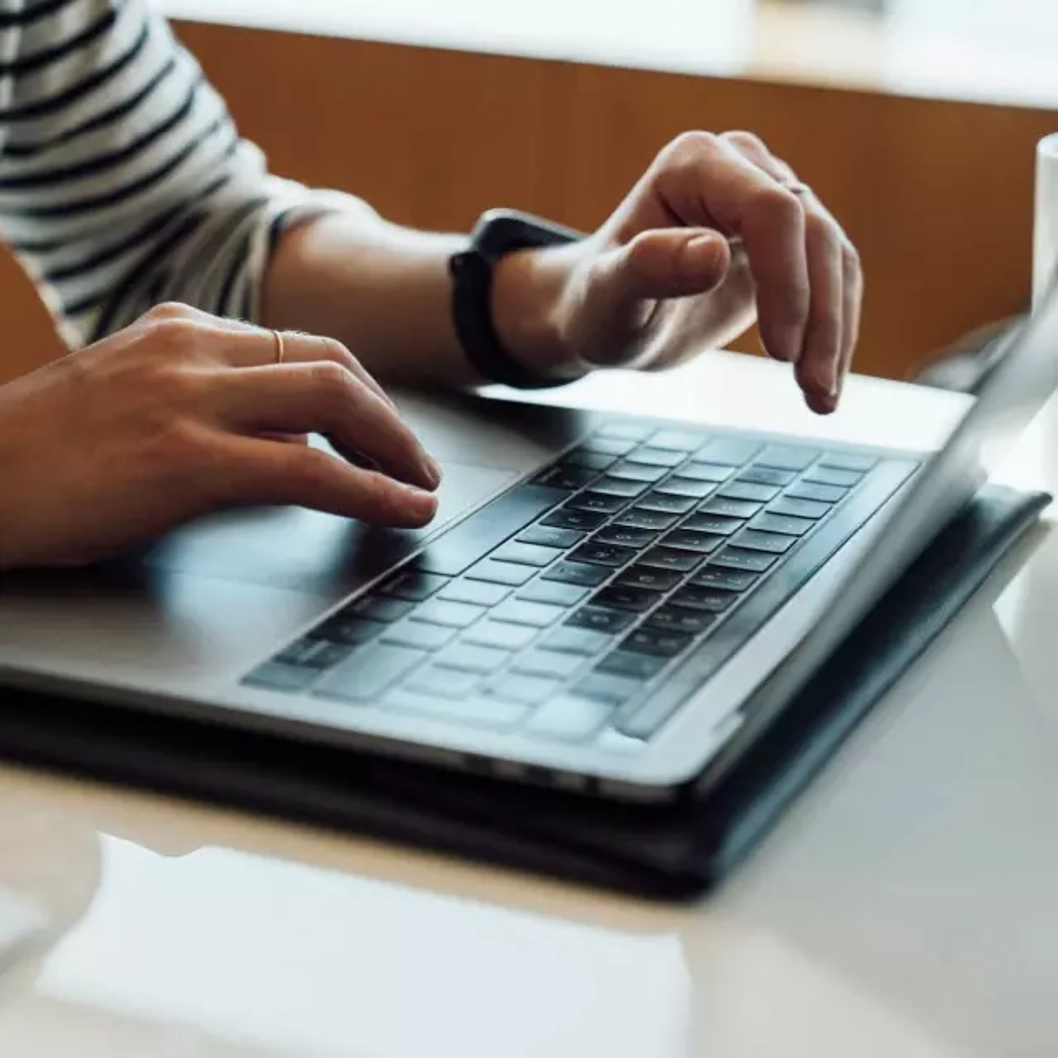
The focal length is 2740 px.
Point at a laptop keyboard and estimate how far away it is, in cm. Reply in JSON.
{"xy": [592, 586], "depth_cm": 81.7}
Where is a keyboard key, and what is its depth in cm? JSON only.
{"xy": [488, 529], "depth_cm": 86.4}
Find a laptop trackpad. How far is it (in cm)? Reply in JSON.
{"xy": [314, 543], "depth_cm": 85.3}
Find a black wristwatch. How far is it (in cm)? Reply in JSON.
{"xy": [480, 291], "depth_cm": 106.9}
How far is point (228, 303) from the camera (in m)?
1.181
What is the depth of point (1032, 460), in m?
0.985
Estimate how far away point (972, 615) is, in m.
0.842
